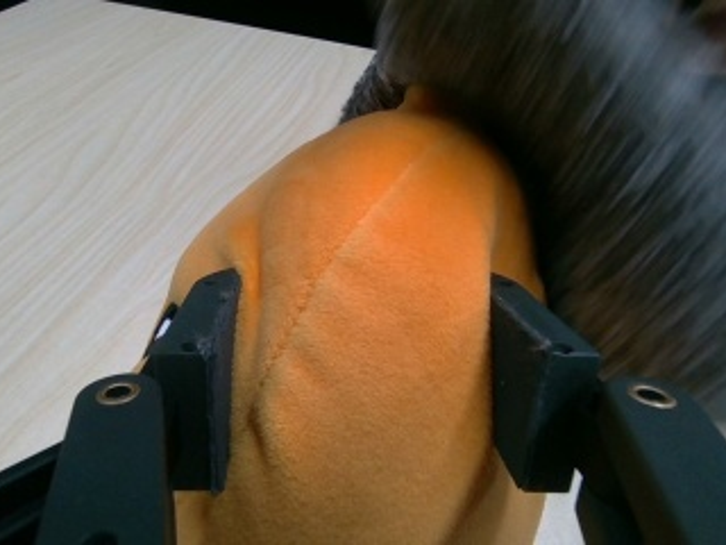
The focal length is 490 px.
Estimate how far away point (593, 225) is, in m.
0.115
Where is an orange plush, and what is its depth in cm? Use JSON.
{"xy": [366, 235], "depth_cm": 8.2}
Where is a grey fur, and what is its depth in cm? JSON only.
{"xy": [649, 148], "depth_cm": 10.3}
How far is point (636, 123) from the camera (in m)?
0.103
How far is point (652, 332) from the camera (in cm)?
11.3
